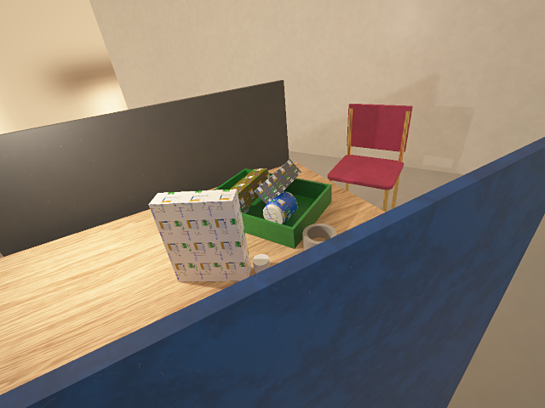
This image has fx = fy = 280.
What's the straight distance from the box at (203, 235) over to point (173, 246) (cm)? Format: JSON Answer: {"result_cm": 9.3}
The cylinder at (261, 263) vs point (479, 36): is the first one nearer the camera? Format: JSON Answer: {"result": true}
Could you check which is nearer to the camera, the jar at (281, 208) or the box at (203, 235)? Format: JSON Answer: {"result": "box"}
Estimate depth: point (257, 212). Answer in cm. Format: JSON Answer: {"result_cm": 106.6}
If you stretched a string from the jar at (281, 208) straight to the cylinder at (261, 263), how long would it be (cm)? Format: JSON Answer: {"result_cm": 21.8}
